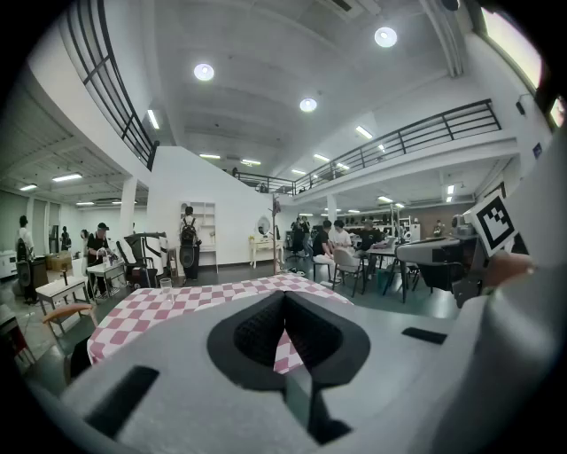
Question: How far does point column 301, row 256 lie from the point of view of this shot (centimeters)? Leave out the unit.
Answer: 486.2

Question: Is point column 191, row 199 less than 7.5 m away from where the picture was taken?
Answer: Yes

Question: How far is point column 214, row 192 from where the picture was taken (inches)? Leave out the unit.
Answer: 144.1

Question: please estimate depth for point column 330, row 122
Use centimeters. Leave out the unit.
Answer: 463.2

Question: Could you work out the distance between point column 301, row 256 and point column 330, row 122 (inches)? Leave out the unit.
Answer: 222.3

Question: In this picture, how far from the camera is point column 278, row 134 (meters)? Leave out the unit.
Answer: 5.854

